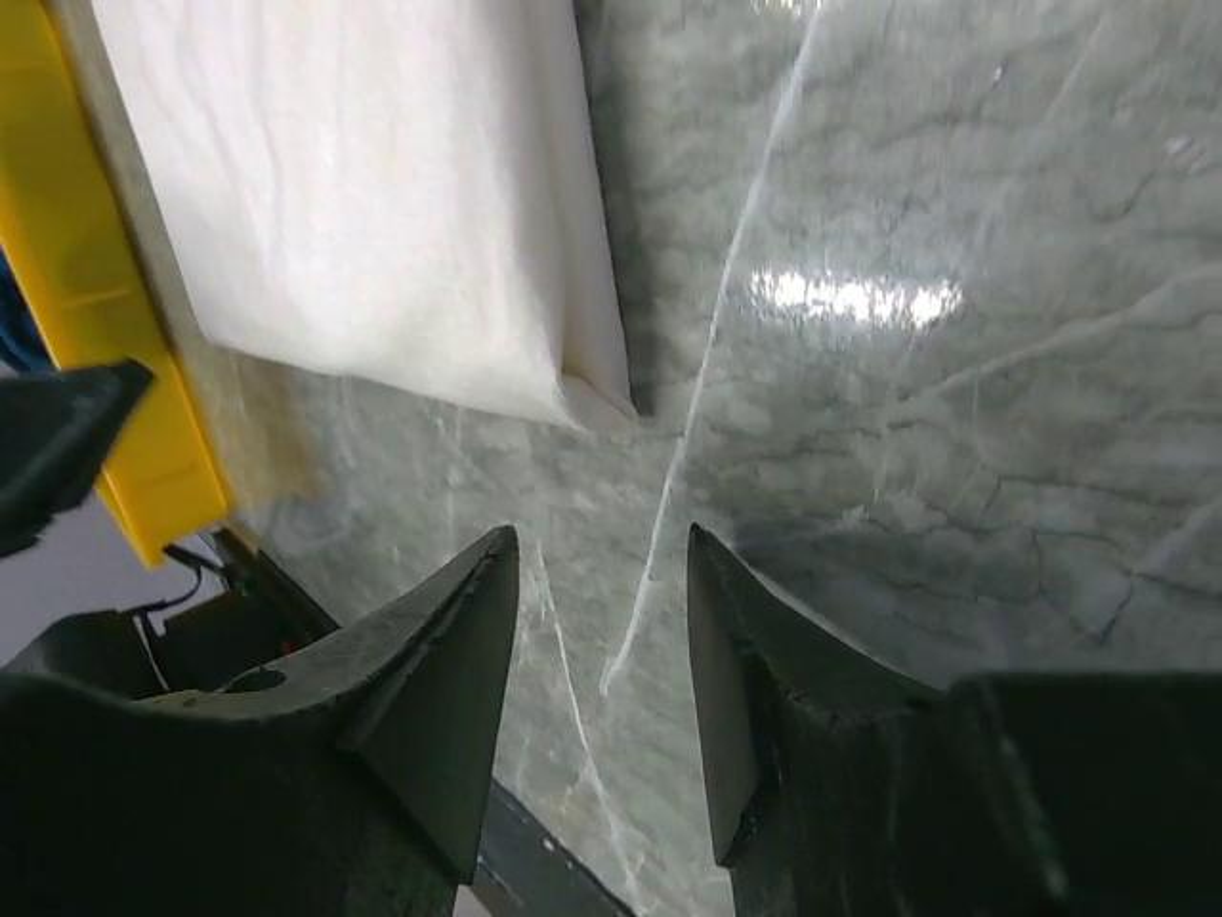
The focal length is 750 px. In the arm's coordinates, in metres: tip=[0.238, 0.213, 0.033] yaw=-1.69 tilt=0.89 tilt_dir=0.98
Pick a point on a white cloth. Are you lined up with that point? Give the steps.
White cloth: at (371, 167)
Where the gripper would land if lowered vertically: (678, 506)
Error right in the image ≈ -0.063 m
Error up in the image ≈ 0.065 m
Image right, in the arm's axes = (cos(yaw), sin(yaw)) = (cos(-1.69), sin(-1.69)) = (-0.119, -0.993)
Image up, in the arm's axes = (-sin(yaw), cos(yaw)) = (0.993, -0.119)
Move = error right · image right + error up · image up = -0.063 · (-0.119, -0.993) + 0.065 · (0.993, -0.119) = (0.072, 0.055) m
New position = tip + move = (0.238, 0.213) + (0.072, 0.055) = (0.310, 0.268) m
Distance to move = √(0.072² + 0.055²) = 0.091 m
Lined up (within 0.02 m)? 0.091 ≥ 0.02, so no
